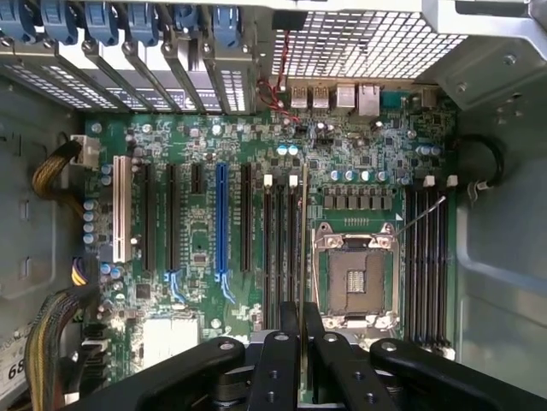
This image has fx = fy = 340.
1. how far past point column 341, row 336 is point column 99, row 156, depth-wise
From the viewpoint, point column 99, row 156 is farther than point column 341, row 336 by approximately 6.7 inches.
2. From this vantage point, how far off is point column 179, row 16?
From the viewpoint of this photo, point column 179, row 16 is 6.6 inches away.
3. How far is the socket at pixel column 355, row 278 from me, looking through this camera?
The socket at pixel column 355, row 278 lies at roughly 11.6 inches from the camera.
